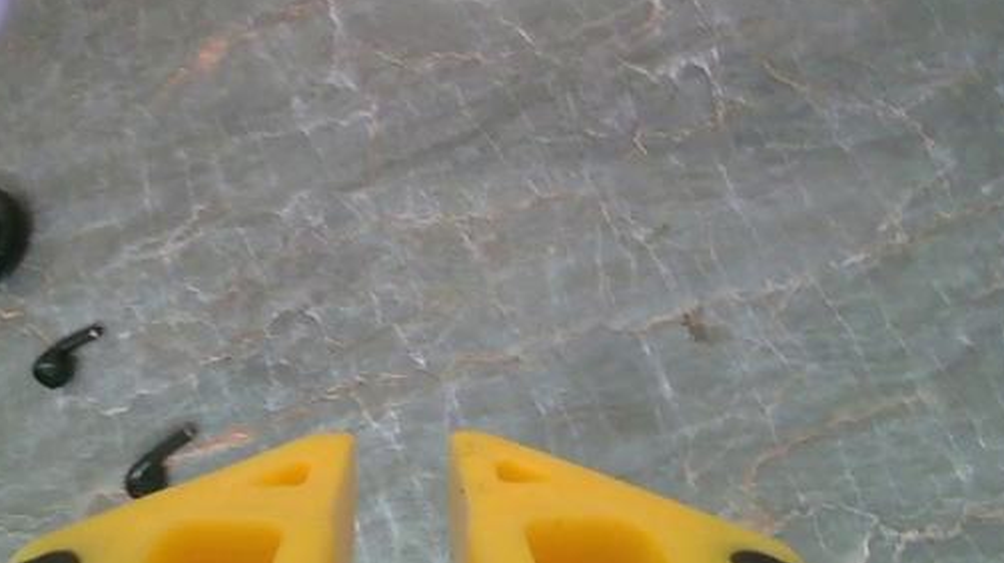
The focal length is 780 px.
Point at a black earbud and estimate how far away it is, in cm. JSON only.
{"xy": [56, 364], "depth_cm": 33.0}
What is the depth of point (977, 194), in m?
0.266
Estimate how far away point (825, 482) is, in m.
0.256
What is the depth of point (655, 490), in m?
0.268
